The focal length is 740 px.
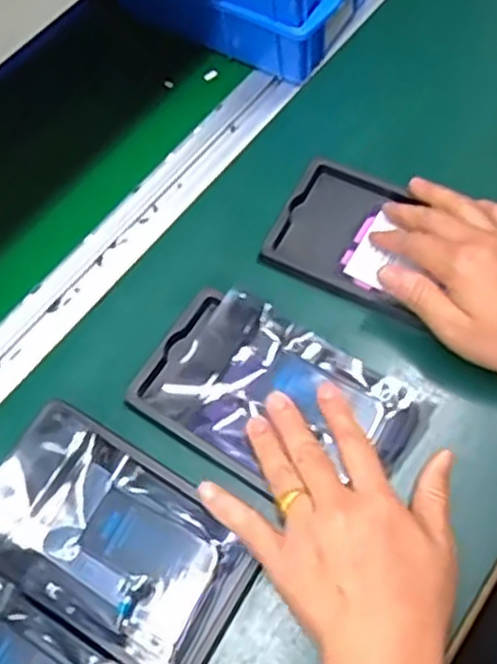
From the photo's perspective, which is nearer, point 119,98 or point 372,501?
point 372,501

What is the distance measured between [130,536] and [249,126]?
31.2 centimetres

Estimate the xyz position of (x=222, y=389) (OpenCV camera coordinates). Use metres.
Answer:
(-0.015, 0.034, 0.470)

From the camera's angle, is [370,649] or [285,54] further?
[285,54]

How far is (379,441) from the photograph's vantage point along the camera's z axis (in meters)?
0.45

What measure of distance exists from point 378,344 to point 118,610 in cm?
23.4

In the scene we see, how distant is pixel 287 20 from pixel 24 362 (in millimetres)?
301

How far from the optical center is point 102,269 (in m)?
0.53

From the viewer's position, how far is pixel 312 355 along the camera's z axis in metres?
0.47

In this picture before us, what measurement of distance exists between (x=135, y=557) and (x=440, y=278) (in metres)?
0.24

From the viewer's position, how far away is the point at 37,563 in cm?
44.0

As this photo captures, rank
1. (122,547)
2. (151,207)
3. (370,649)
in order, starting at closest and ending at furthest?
(370,649) → (122,547) → (151,207)

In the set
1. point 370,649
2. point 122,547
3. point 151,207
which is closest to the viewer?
point 370,649

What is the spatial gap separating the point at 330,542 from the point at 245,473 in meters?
0.07

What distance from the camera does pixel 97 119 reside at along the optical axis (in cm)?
56.7

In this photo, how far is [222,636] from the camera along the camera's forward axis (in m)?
0.42

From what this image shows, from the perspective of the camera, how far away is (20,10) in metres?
0.37

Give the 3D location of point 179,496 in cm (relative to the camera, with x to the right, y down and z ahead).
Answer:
(-4.0, 9.4, 44.8)

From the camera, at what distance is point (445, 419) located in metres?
0.46

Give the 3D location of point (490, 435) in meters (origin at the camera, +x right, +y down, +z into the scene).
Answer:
(0.149, 0.062, 0.457)

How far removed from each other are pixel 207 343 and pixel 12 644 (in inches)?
7.65

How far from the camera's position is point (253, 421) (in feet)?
1.50

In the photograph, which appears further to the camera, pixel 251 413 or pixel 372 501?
pixel 251 413
